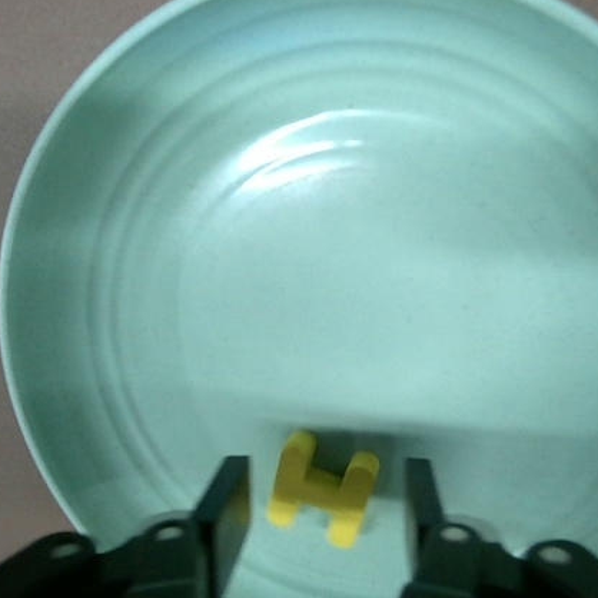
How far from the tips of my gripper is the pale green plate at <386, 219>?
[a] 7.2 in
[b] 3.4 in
[b]
